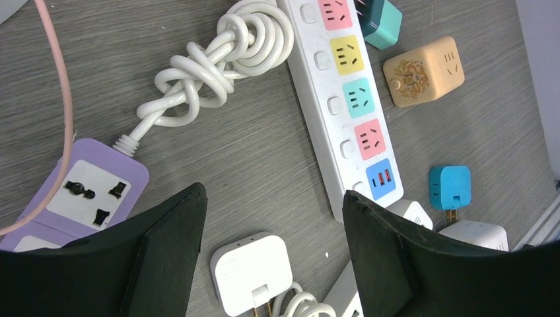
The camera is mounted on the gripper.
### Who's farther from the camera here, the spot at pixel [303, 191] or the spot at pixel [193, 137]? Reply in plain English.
It's the spot at pixel [303, 191].

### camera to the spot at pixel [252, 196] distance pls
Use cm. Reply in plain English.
About 25 centimetres.

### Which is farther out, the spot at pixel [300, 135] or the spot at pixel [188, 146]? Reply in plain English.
The spot at pixel [300, 135], it's more distant.

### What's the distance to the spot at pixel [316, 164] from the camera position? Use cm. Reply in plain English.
I'd estimate 29 centimetres.

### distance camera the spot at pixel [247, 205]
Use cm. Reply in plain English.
25 centimetres or so.

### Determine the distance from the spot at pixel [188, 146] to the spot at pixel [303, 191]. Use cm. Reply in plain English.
About 12 centimetres.

